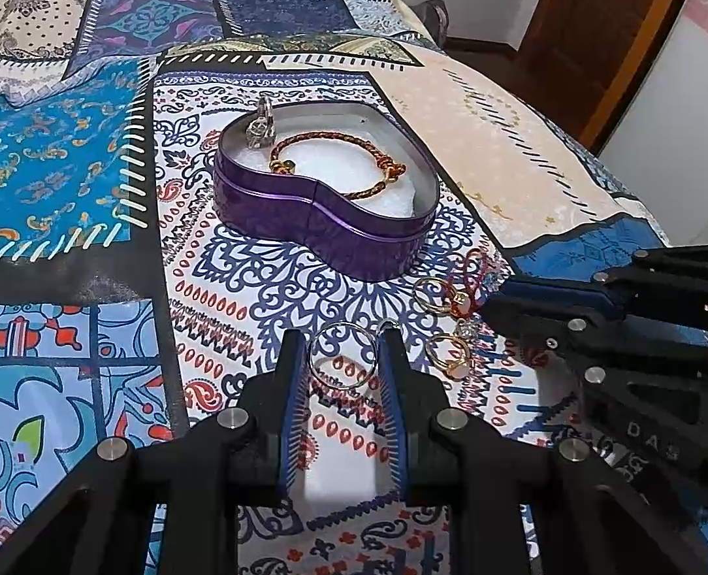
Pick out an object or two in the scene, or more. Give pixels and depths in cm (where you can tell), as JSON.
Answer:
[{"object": "purple heart-shaped tin", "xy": [324, 219], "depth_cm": 16.1}, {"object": "patterned bedspread", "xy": [17, 187], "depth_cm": 16.2}, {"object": "thin silver ring", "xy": [344, 360]}]

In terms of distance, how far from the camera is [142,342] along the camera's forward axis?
0.144 m

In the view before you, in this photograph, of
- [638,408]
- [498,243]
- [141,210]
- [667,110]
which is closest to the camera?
[638,408]

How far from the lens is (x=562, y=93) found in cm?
166.2

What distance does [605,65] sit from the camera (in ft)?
4.491

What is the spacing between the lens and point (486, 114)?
0.314 meters

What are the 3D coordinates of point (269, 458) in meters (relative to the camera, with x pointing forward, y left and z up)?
(0.076, 0.017, -0.035)

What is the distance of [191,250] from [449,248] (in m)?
0.124

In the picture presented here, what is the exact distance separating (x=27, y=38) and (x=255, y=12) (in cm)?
34.4

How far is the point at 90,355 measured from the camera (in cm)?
13.0

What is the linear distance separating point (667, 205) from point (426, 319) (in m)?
1.144

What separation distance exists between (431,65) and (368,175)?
0.819ft

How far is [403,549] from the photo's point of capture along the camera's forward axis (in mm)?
107

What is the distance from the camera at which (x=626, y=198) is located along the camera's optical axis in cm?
30.3

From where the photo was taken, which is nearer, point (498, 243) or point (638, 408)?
point (638, 408)

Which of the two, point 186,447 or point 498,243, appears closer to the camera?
point 186,447

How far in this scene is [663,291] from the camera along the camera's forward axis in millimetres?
130

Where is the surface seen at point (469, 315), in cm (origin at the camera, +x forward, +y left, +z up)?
(17.2, -5.1, -1.3)
